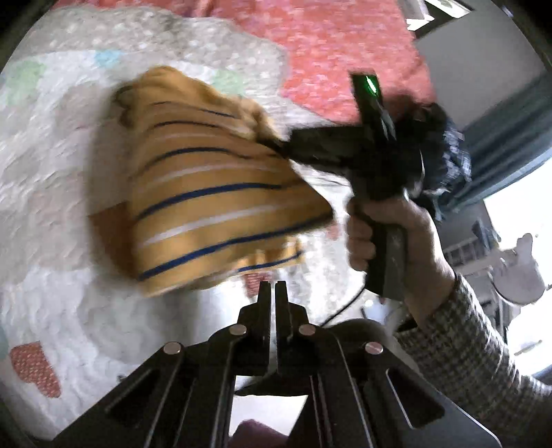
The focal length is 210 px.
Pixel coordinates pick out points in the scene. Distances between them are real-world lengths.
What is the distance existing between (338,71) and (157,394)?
75.1cm

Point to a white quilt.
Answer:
(52, 193)

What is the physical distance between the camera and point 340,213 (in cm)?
45.3

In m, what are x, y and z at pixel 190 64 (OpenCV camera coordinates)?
(-0.161, -0.323, 0.290)

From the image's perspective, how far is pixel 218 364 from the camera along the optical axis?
5.8cm

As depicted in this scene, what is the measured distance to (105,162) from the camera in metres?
0.161

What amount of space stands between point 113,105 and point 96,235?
0.641 ft

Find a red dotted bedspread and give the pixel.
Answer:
(338, 45)

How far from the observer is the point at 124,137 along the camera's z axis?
0.189 metres

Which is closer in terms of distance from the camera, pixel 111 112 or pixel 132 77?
pixel 111 112

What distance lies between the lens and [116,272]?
0.145 metres

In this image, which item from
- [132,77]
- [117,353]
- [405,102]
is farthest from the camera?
[405,102]

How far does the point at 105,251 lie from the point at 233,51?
1.394ft

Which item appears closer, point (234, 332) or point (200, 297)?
point (234, 332)

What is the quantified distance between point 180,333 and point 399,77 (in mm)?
1075

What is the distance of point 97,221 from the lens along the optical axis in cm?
14.2

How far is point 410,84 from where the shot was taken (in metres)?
0.652

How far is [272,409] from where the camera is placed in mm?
244

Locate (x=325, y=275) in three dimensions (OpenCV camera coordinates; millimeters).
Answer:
(88, 77, 351)

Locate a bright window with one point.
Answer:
(517, 241)
